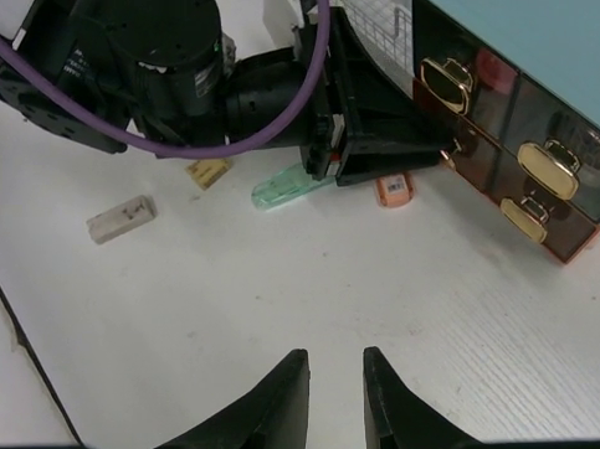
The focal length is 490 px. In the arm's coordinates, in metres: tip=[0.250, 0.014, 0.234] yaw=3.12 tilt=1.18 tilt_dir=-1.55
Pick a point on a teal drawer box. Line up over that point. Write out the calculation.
Teal drawer box: pixel (599, 58)
Spot straight below the gripper: (375, 412)
Error right in the picture ≈ 0.125 m
Error up in the picture ≈ 0.163 m
Picture right, in the arm's axes = (cos(yaw), sin(yaw)) = (cos(3.12), sin(3.12)) = (-1.000, 0.022)
Picture up, in the arm's axes = (-sin(yaw), cos(yaw)) = (-0.022, -1.000)
Move = error right × picture right + error up × picture up = 0.125 × (-1.000, 0.022) + 0.163 × (-0.022, -1.000) = (-0.129, -0.160) m
Target = tip + move = (0.250, 0.014) + (-0.129, -0.160) = (0.121, -0.146) m
Length of the move = √((-0.129)² + (-0.160)²) = 0.206 m
Already lined up (within 0.02 m)? 0.206 ≥ 0.02, so no
